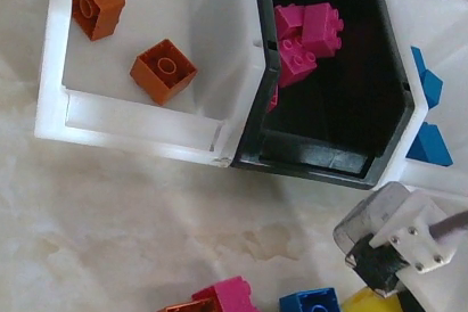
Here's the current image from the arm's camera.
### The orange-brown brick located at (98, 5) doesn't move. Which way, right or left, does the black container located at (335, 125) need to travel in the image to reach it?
left

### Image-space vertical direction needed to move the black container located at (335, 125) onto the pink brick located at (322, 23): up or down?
up

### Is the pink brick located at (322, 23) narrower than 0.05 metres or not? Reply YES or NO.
YES

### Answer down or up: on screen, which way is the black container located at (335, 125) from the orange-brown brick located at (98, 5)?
down

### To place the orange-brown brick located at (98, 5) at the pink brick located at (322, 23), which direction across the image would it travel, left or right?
right

